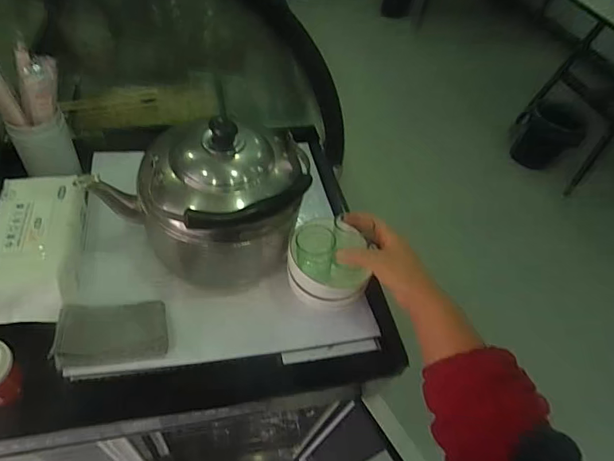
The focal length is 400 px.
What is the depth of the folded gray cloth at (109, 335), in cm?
51.7
